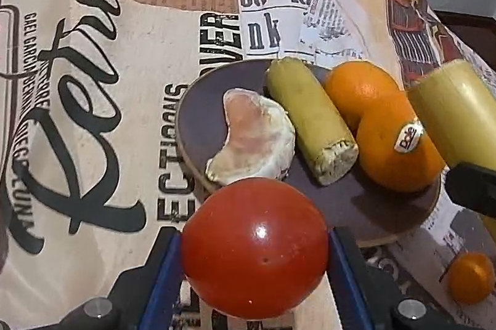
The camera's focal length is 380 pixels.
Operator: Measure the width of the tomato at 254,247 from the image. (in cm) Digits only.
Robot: 4.6
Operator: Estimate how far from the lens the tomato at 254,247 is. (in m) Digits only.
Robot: 0.103
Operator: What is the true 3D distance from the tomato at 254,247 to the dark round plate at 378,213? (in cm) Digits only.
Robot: 15.1
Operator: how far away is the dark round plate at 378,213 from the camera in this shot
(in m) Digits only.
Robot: 0.231
